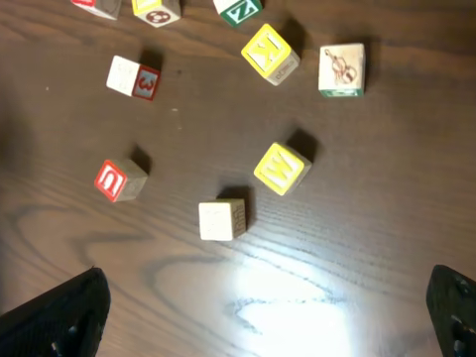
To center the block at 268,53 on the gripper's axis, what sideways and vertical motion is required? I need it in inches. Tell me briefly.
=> Just 0.1in to the right and 2.2in up.
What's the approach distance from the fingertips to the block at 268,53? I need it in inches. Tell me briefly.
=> Approx. 7.2in.
